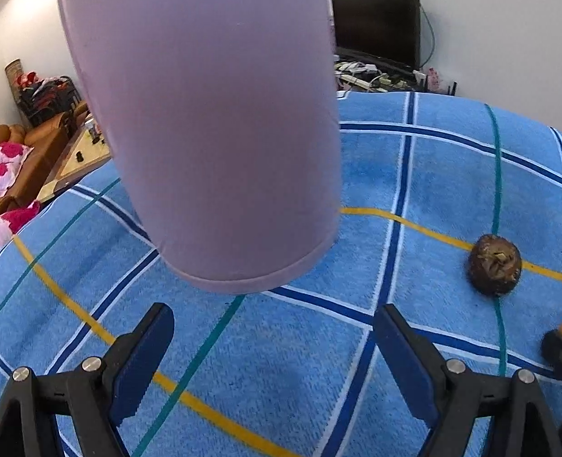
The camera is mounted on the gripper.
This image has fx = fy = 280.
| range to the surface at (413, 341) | 8.3 centimeters |
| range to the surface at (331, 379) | 12.9 centimeters |
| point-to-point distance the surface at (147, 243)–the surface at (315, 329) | 14.3 centimeters |
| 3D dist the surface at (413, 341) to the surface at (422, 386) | 1.8 centimeters |
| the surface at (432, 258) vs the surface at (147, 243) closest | the surface at (432, 258) |
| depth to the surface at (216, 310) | 16.8 centimeters |
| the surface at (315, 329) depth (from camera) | 15.3 centimeters |
